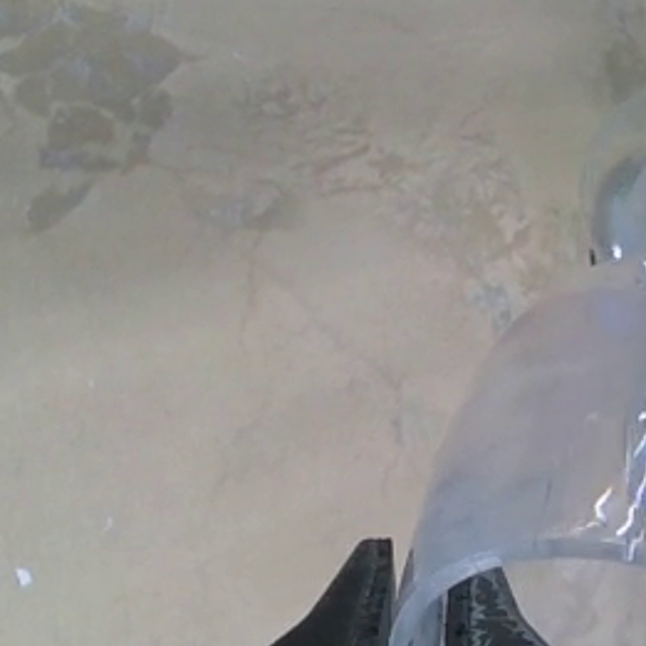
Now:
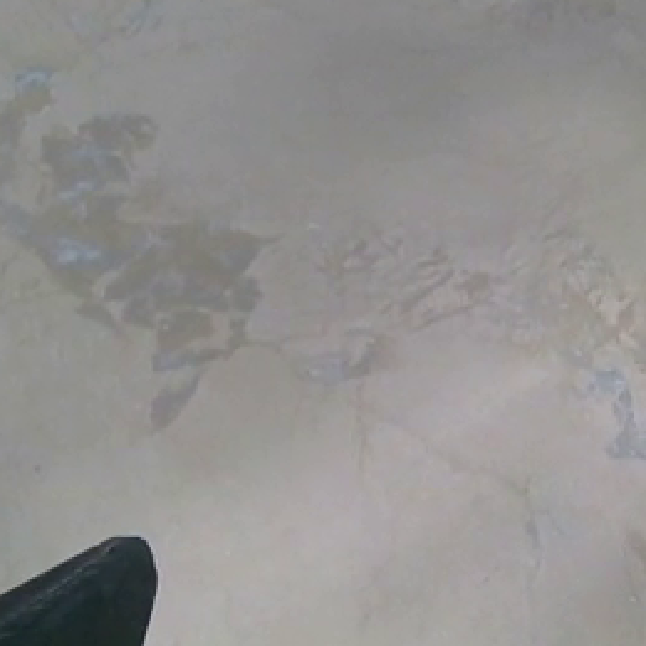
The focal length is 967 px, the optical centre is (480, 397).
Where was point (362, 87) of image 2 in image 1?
out of view
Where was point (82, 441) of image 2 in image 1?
out of view
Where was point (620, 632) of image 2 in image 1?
hidden
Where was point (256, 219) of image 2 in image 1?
[179, 29]
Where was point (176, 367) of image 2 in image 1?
[66, 167]
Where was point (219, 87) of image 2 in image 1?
out of view
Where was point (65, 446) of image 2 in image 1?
out of view
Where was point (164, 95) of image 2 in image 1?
out of view
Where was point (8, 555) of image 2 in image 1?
out of view
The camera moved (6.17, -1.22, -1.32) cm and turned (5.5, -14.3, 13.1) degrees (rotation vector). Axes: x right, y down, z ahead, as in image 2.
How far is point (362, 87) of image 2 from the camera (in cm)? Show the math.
Match in image 1: out of view, so can't triangulate
Estimated depth ≈ 55.8 cm
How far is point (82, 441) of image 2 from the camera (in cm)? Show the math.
Match in image 1: out of view, so can't triangulate
Estimated depth ≈ 43.0 cm
